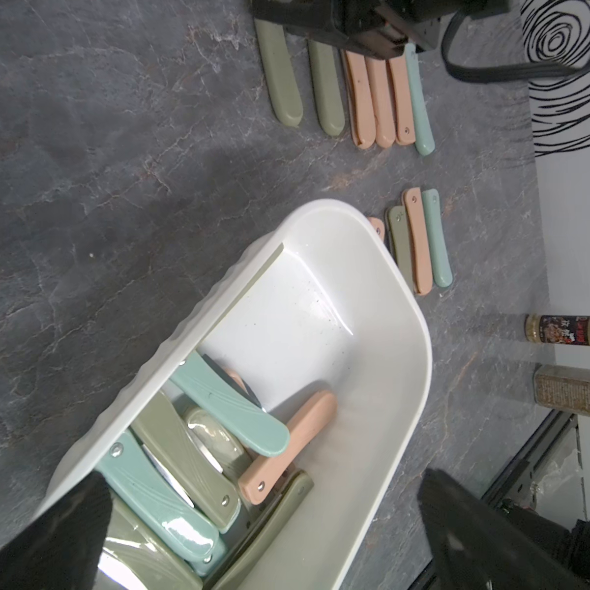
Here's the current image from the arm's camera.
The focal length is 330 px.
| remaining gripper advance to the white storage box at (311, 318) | 166 millimetres. |
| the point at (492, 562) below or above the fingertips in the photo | Below. |
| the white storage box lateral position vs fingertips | Right: 39 millimetres. |
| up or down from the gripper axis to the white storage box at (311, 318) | Down. |
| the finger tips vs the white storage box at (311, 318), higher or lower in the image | Lower. |
